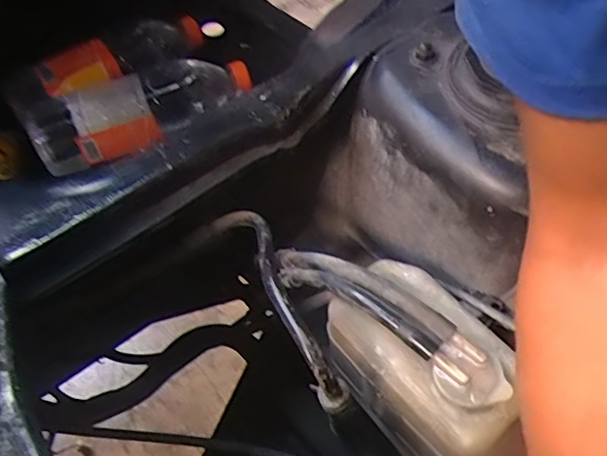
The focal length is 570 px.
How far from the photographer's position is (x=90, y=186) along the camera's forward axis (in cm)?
32.6

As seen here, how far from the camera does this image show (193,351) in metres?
0.57

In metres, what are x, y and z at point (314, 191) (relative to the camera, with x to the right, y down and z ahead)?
(0.010, -0.035, 0.534)

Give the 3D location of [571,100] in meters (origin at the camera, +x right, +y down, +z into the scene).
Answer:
(0.106, -0.051, 0.226)

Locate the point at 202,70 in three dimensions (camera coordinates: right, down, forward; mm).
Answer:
(-118, -184, 664)

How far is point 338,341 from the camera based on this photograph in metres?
0.40

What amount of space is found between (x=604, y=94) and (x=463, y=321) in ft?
0.62

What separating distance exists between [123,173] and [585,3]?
253mm

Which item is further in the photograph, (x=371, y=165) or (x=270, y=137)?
(x=371, y=165)

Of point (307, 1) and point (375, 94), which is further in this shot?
point (307, 1)

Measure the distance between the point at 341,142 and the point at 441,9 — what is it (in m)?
0.12

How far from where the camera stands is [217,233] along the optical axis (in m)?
0.41

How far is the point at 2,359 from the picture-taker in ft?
0.89

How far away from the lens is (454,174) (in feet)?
1.17

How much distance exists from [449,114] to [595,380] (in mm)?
180

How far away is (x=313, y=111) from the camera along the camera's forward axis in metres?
0.39

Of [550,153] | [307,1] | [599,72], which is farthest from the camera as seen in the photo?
[307,1]

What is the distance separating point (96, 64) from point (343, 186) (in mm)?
357

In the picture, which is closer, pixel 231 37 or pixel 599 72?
pixel 599 72

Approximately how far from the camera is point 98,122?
2.002 feet

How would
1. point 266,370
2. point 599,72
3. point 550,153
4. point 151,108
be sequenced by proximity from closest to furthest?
point 599,72 < point 550,153 < point 266,370 < point 151,108

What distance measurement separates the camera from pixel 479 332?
1.206ft

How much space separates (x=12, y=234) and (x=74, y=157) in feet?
1.12
